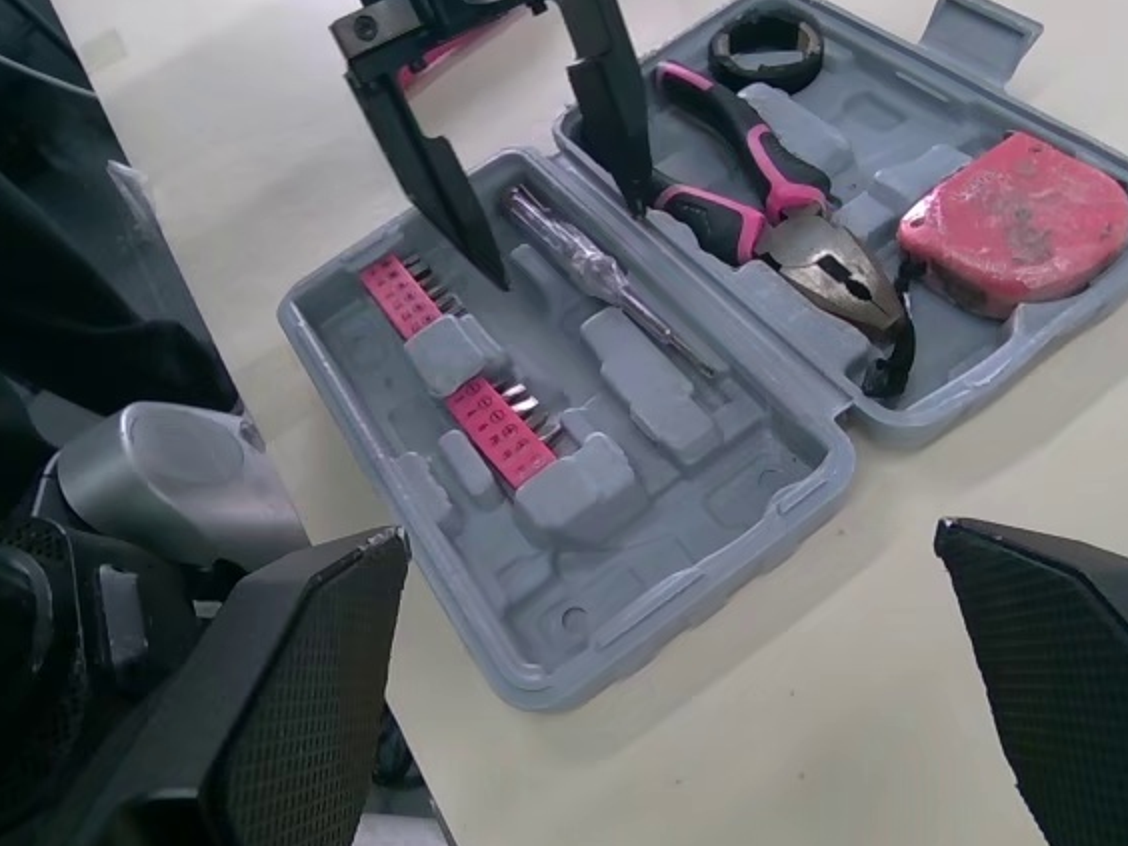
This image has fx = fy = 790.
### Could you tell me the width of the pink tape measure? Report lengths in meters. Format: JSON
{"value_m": 0.057}

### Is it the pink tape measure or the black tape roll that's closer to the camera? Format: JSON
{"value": "pink tape measure"}

